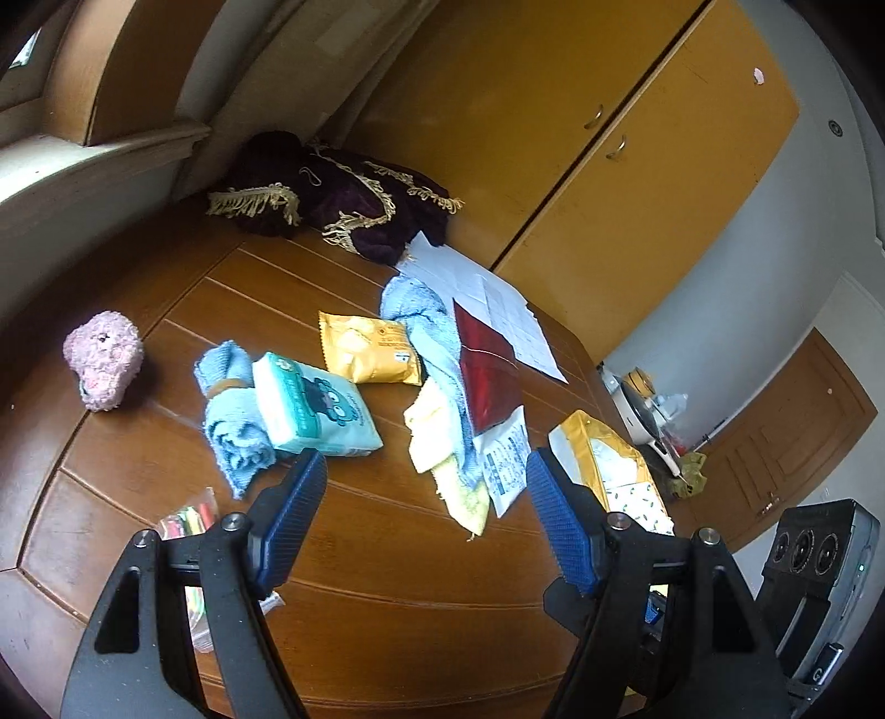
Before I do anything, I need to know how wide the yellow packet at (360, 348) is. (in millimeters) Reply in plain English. The width of the yellow packet at (360, 348) is 72 mm.
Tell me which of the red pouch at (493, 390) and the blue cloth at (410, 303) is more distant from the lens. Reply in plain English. Of the red pouch at (493, 390) and the blue cloth at (410, 303), the more distant from the viewpoint is the blue cloth.
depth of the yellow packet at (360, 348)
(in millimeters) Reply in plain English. In this image, the depth of the yellow packet at (360, 348) is roughly 248 mm.
